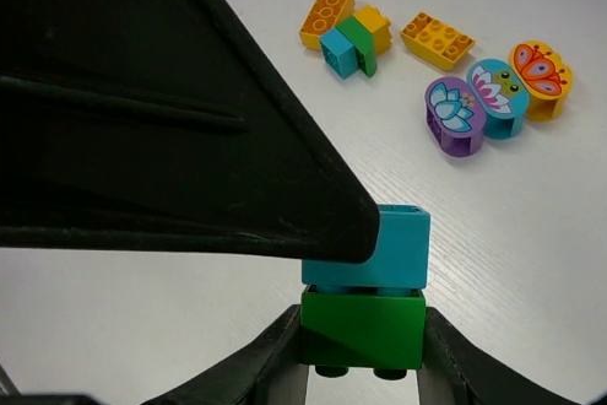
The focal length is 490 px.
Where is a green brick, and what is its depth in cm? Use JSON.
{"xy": [350, 329], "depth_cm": 12.4}
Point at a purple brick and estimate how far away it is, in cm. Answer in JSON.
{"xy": [456, 118], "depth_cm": 38.9}
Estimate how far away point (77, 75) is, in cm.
7.3
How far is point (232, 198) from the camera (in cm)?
8.8
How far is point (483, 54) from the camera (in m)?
0.446
